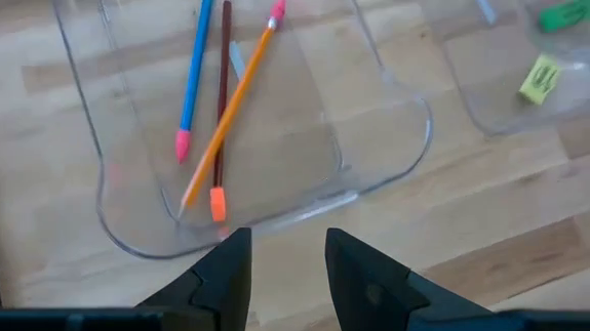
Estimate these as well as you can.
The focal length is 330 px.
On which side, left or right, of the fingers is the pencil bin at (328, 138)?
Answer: Right.
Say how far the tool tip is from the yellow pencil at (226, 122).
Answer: 0.172 metres.
